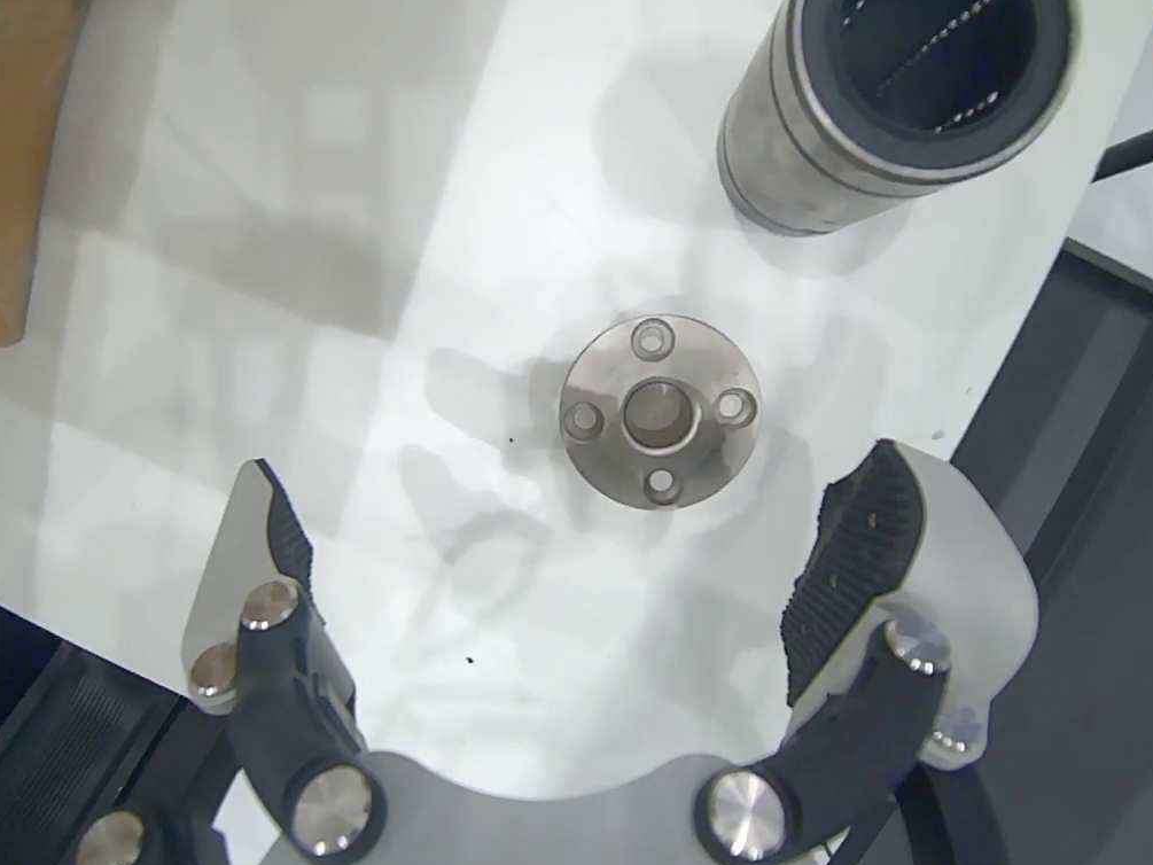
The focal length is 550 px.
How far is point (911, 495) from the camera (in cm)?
8.5
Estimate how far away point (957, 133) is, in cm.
9.0
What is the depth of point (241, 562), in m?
0.09
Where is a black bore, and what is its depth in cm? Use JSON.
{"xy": [894, 61], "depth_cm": 12.0}
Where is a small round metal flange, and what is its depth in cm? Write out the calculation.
Pixel: (659, 408)
Edge pixels: (560, 412), (758, 412)
Span in pixels = 758 - 560 = 198 px
Physical span ≈ 5.6 cm
Depth = focal length * physical span / span in pixels = 550 * 5.6 / 198 = 15.6 cm
